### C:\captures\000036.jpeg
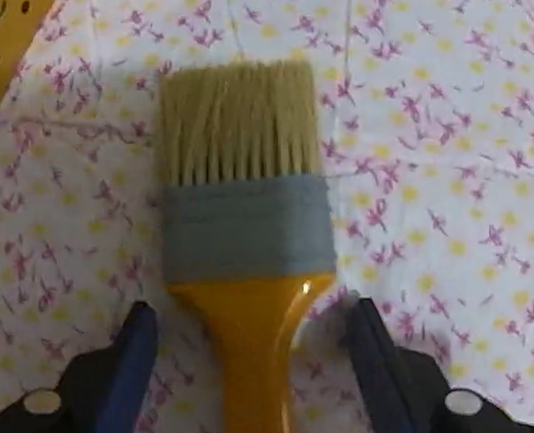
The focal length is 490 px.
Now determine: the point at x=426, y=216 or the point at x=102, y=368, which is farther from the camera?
The point at x=426, y=216.

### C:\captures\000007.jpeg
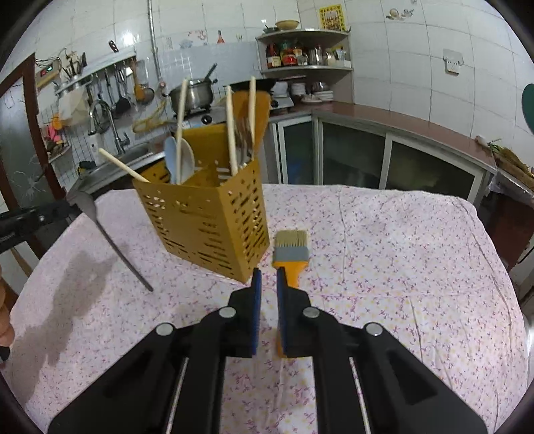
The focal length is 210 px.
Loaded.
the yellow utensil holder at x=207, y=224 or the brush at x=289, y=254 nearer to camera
The yellow utensil holder.

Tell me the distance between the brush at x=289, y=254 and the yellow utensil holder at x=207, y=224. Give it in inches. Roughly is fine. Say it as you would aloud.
Four inches.

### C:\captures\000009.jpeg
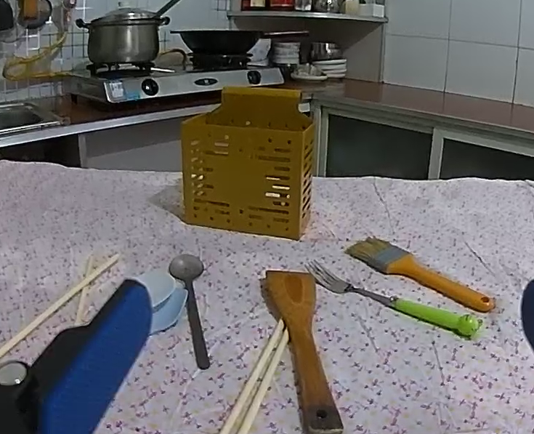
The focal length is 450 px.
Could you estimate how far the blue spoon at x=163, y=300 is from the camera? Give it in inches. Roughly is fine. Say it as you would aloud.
Sixteen inches.

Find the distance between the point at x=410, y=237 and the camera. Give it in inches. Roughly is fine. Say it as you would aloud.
Twenty-one inches.

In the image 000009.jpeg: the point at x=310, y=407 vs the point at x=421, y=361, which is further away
The point at x=421, y=361.

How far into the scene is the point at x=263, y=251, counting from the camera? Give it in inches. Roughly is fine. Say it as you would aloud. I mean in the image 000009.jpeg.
Twenty inches.

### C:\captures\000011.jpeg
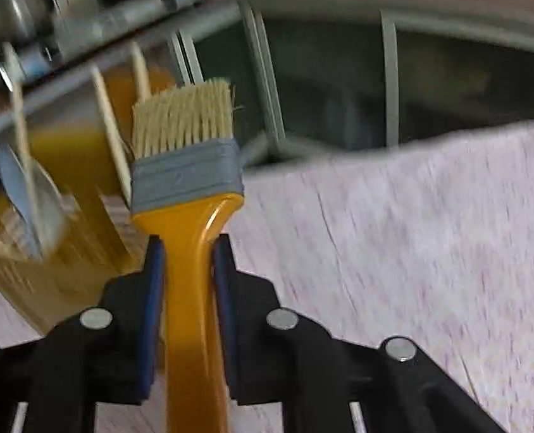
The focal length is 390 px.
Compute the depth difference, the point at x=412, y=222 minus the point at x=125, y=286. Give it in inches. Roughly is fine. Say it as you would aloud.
Ten inches.

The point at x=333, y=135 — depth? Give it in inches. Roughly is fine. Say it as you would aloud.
Fifty-four inches.

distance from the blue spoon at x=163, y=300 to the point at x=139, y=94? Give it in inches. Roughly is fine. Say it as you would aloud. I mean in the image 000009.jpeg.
Thirty-eight inches.

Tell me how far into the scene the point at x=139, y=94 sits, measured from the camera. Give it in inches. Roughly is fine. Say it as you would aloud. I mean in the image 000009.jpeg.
Forty-eight inches.

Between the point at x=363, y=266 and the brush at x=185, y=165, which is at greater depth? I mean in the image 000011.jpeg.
The point at x=363, y=266.

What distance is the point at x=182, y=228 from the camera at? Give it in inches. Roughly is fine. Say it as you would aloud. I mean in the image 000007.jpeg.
Nine inches.

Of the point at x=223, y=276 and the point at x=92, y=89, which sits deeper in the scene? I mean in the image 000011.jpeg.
The point at x=92, y=89.

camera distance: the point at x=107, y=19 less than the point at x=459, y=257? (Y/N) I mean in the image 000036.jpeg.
N.

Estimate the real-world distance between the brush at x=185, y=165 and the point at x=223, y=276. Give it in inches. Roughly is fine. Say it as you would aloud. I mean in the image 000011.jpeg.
Two inches.

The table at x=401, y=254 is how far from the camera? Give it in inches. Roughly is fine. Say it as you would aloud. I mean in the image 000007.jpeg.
Nine inches.

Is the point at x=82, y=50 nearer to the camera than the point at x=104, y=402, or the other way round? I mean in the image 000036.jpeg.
The point at x=104, y=402.

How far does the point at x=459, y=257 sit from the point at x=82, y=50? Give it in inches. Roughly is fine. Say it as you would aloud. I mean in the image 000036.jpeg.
Five inches.

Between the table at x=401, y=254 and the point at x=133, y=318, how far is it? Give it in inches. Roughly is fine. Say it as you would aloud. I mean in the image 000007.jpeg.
Fourteen inches.

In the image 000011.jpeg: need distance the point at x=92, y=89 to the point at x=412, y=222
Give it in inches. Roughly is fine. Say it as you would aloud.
Thirty-seven inches.

